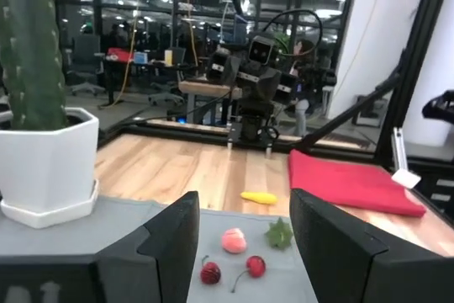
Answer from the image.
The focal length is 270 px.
> Which lateral direction should the end effector move to get clear of the red toy fruit at (210, 273)?
Right
> What displacement of the red toy fruit at (210, 273), in camera-frame left/right, up/down and forward/back, would make it coincide with the white pot at (42, 160)? [m]
0.208 meters left, 0.126 meters up, 0.027 meters forward
